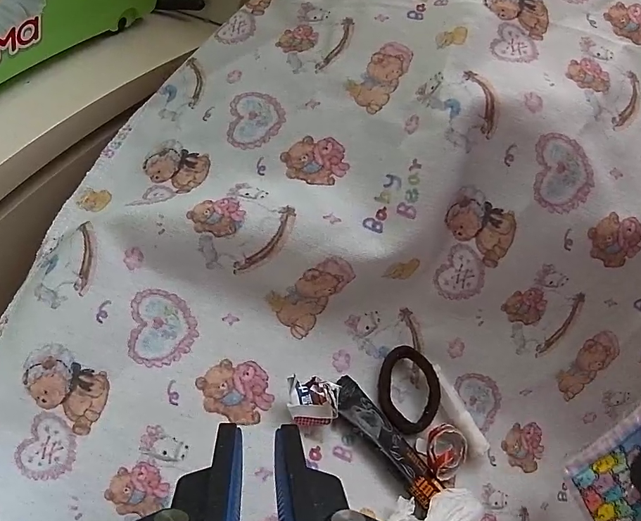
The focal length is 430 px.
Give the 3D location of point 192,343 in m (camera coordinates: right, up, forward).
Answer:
(-0.056, -0.036, 0.181)

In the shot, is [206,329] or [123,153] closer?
[206,329]

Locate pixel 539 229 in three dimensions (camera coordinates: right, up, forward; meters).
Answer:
(0.104, 0.018, 0.187)

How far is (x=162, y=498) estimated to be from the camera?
13.7 cm

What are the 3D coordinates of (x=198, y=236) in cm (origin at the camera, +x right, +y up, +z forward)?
(-5.4, 1.1, 18.6)

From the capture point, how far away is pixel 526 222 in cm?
18.9

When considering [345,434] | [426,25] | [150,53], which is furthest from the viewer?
[150,53]

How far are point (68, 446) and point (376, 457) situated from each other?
0.439 ft

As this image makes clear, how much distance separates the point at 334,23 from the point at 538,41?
11.5 centimetres

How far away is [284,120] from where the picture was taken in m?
0.223

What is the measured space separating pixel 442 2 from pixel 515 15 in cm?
4.2

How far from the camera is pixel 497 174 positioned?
190 millimetres

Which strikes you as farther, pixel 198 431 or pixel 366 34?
pixel 366 34

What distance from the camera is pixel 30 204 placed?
22.8cm

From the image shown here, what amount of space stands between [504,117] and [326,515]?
179 mm

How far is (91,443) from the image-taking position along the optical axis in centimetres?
13.9

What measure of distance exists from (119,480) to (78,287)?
0.085 meters

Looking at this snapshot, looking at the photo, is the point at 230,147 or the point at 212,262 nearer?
the point at 212,262

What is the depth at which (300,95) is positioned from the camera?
0.225 metres

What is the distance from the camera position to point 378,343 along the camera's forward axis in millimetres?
213

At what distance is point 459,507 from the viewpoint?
171 millimetres

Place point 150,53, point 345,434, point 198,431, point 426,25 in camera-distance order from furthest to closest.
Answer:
point 150,53 > point 426,25 > point 345,434 > point 198,431

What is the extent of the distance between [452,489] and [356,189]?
0.495 feet
